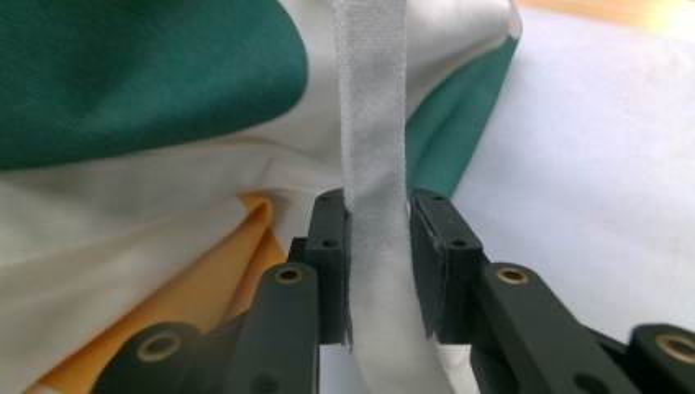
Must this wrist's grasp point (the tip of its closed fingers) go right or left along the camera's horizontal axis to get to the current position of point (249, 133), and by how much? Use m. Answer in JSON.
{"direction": "left", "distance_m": 0.044}

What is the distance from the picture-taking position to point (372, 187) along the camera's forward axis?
0.303 feet

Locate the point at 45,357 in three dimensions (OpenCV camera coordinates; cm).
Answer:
(-8.8, 4.7, 10.3)

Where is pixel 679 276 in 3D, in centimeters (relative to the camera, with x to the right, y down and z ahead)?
(13.3, 3.2, 14.2)

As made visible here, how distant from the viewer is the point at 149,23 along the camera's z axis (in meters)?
0.084

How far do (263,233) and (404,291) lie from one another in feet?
0.274

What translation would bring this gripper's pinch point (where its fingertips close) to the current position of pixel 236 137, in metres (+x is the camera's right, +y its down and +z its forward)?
(-0.048, -0.028, 0.014)

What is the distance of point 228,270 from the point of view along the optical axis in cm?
14.2

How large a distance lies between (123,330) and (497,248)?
14.7cm

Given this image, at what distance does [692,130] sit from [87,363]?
283mm

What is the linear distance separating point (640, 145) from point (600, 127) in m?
0.020

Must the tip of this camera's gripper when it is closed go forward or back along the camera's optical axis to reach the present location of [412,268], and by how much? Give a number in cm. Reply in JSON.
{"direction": "back", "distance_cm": 1.9}

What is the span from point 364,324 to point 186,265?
0.071m

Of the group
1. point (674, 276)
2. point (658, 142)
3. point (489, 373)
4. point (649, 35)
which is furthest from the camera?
point (649, 35)

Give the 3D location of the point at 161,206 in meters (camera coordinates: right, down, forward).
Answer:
(-0.059, 0.003, 0.114)

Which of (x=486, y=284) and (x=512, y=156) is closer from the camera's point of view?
(x=486, y=284)

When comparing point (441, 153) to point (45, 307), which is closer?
point (45, 307)

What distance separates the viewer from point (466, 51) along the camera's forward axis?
0.499 feet

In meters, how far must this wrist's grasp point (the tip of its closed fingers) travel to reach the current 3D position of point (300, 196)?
0.061

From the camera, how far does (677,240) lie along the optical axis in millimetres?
151

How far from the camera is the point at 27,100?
0.074 m

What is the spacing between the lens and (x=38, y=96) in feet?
0.244

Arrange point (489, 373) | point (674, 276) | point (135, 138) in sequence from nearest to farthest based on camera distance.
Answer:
point (489, 373), point (135, 138), point (674, 276)

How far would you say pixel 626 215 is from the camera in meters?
0.160

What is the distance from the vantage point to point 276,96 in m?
0.107

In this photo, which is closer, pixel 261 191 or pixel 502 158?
pixel 261 191

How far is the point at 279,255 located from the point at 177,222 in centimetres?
5.1
